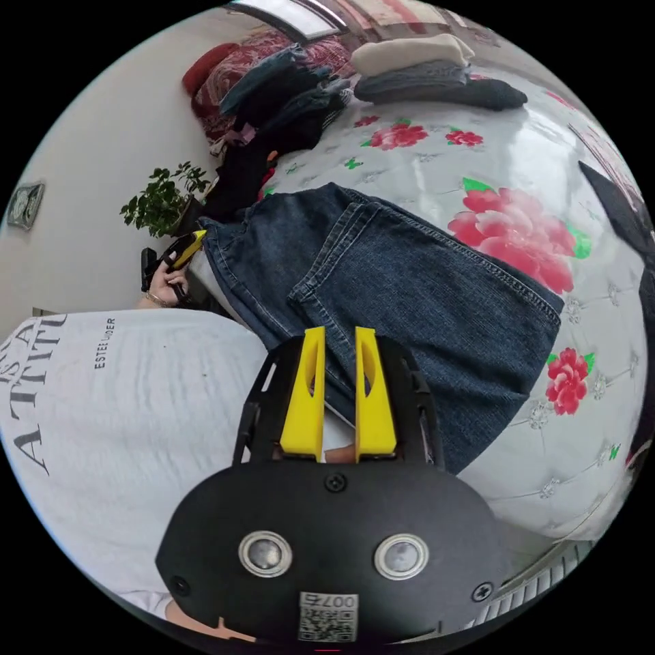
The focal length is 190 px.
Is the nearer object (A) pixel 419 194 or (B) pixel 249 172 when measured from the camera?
(A) pixel 419 194

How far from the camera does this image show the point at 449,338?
17.3 centimetres

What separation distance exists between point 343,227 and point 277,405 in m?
0.257

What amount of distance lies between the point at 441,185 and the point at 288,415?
1.103 feet

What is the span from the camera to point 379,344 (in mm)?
100

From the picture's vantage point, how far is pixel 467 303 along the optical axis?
0.553 ft

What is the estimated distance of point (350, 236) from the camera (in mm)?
249

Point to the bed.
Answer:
(437, 164)

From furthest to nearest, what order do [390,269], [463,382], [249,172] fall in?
[249,172], [390,269], [463,382]

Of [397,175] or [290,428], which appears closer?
[290,428]

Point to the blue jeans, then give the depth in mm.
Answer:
(409, 286), 205 mm

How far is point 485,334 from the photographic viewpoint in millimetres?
154

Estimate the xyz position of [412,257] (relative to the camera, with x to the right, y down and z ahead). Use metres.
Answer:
(0.098, -0.090, 0.206)

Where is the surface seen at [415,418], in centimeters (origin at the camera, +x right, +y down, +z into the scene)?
(3.3, 3.2, 6.4)

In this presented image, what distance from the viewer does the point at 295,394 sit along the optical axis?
0.252ft

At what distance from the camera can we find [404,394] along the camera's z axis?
0.074 meters

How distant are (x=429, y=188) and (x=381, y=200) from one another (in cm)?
7.9

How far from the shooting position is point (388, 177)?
0.841ft

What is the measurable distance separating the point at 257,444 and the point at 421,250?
0.240 m
